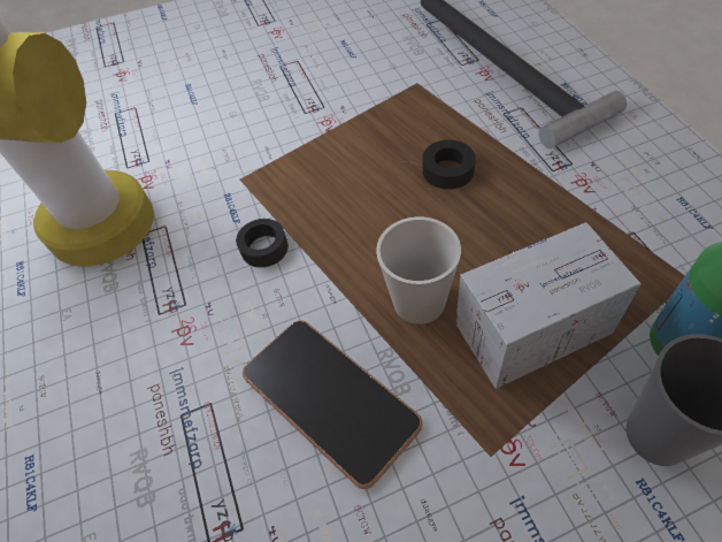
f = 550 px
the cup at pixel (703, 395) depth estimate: 39.3 centimeters.
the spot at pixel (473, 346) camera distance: 47.4 centimeters.
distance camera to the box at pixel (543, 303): 41.1 centimeters.
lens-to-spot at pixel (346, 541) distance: 40.4 centimeters.
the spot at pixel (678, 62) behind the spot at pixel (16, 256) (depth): 118.3 centimeters.
